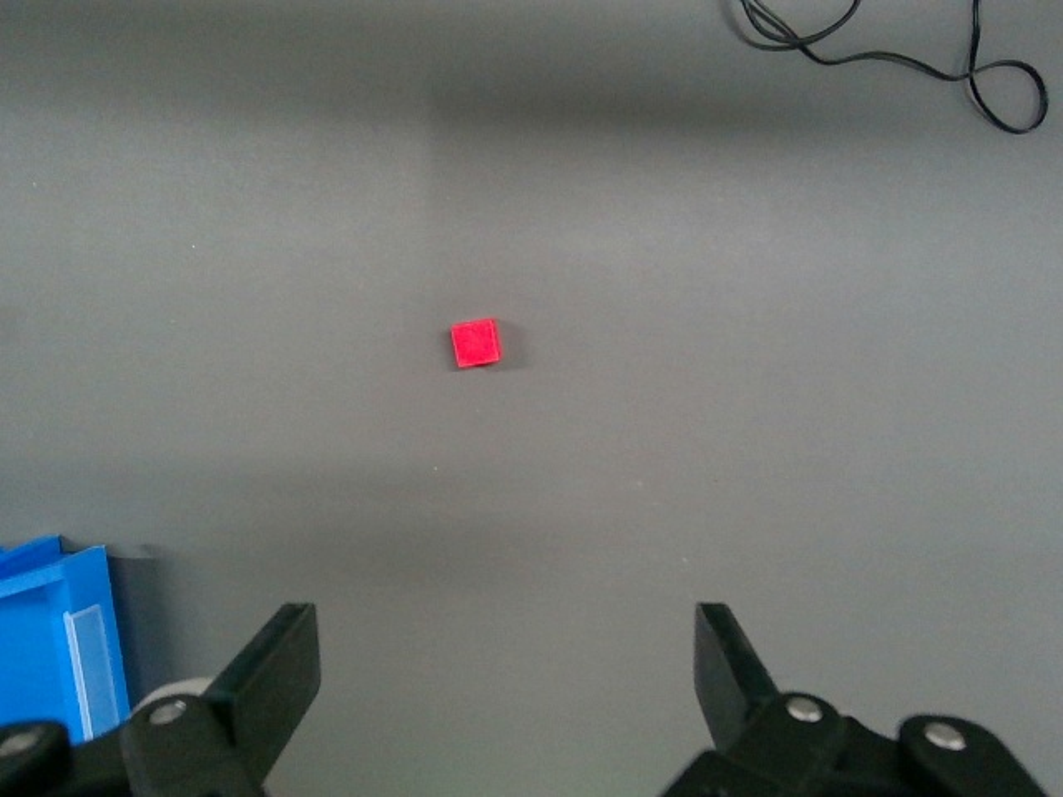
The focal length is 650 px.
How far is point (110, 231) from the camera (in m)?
0.583
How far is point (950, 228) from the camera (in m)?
0.579
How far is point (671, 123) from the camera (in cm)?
57.0
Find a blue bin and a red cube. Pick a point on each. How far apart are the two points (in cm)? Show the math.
Blue bin: pixel (60, 655), depth ≈ 60.5 cm
Red cube: pixel (477, 347), depth ≈ 58.4 cm
Gap across the image ≈ 49.3 cm
Depth gap = 60.5 - 58.4 = 2.1 cm
Straight-line distance = √(gap across the image² + depth gap²) = √(49.3² + 2.1²) = 49.3 cm
